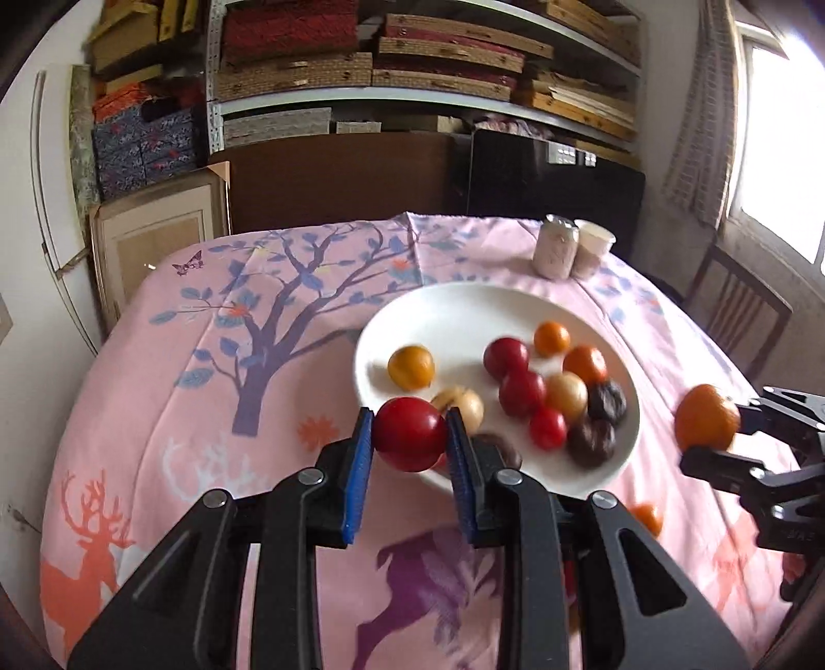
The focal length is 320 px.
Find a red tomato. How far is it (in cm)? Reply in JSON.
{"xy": [408, 429], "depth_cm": 11.3}
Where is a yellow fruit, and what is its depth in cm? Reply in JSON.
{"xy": [411, 366], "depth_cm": 24.4}
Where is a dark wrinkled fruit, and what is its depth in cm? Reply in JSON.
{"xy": [591, 440], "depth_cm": 20.1}
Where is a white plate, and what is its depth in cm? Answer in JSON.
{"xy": [459, 317], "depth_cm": 33.5}
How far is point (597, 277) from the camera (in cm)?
46.8
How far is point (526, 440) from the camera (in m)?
0.228
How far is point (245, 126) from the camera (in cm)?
82.6
